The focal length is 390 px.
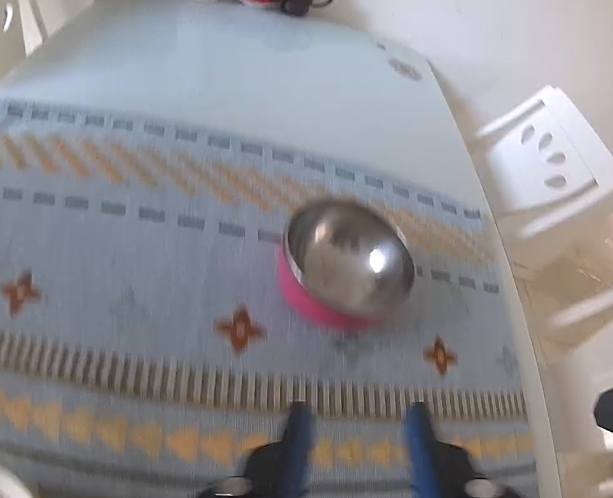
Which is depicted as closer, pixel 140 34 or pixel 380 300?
pixel 380 300

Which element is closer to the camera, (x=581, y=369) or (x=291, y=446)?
(x=291, y=446)

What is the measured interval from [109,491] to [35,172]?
0.314m

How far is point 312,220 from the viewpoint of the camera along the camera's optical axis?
329 millimetres

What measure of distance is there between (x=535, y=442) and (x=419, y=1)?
3.102 ft

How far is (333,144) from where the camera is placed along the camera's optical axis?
0.512 meters

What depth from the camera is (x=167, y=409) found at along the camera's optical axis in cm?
25.5

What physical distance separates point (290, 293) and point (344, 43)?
672mm

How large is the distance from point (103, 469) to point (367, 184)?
0.415 metres

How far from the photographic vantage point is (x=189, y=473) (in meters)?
0.232

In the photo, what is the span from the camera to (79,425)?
224mm

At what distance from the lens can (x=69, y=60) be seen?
0.459m

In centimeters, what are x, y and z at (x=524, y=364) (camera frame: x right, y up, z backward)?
(26.2, -13.3, -40.2)

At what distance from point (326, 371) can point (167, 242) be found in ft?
0.597

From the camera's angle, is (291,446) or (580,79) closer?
(291,446)

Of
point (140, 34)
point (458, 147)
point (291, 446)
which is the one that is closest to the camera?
point (291, 446)

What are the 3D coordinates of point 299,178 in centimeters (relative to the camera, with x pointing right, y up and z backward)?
(-0.9, 8.1, -44.6)

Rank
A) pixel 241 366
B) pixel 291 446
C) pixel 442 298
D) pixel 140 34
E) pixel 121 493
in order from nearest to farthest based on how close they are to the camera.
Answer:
pixel 291 446 < pixel 121 493 < pixel 241 366 < pixel 442 298 < pixel 140 34

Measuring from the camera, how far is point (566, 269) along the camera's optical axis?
2.442m

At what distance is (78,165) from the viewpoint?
0.357 m

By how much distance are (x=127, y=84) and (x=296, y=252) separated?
0.361 m

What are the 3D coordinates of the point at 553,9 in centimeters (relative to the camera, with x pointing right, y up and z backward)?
(60.1, 67.1, -73.3)

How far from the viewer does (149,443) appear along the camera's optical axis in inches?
9.27
